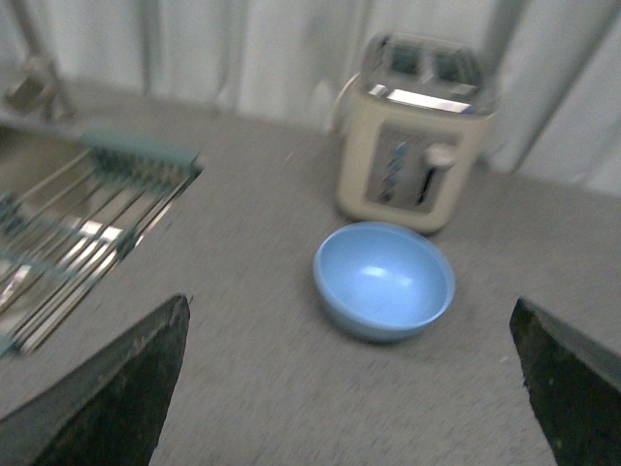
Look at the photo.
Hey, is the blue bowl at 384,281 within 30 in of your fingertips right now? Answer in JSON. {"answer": true}
